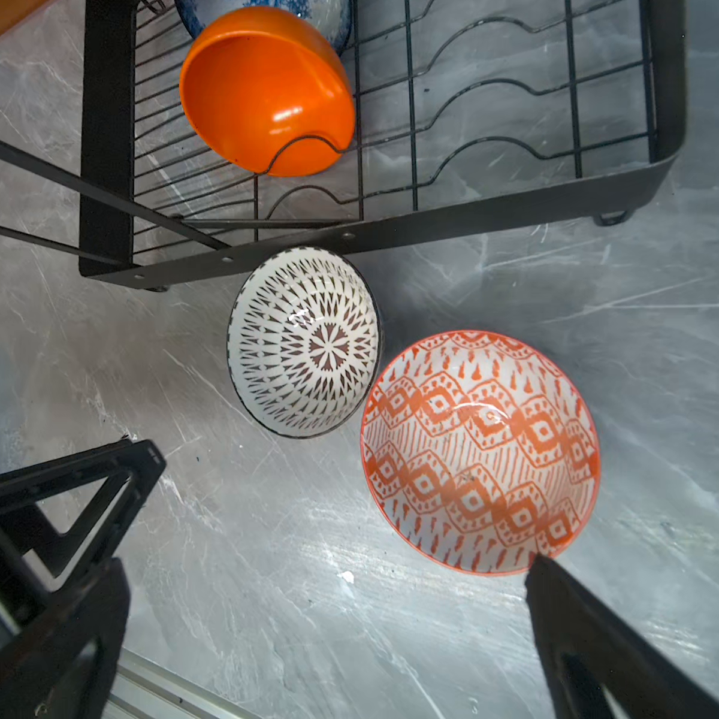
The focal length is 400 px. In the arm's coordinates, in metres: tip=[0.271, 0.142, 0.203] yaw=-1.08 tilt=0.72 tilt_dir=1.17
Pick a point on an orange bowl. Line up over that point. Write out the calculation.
Orange bowl: at (265, 93)
Going straight down, the gripper lands at: (461, 453)
Error right in the image ≈ -0.114 m
Error up in the image ≈ 0.226 m
Image right, in the arm's axes = (cos(yaw), sin(yaw)) = (cos(-1.08), sin(-1.08)) = (0.471, -0.882)
Image up, in the arm's axes = (-sin(yaw), cos(yaw)) = (0.882, 0.471)
Move = error right × image right + error up × image up = -0.114 × (0.471, -0.882) + 0.226 × (0.882, 0.471) = (0.146, 0.207) m
Target = tip + move = (0.271, 0.142) + (0.146, 0.207) = (0.417, 0.349) m
Length of the move = √(0.146² + 0.207²) = 0.253 m
Already lined up (within 0.02 m)? 0.253 ≥ 0.02, so no
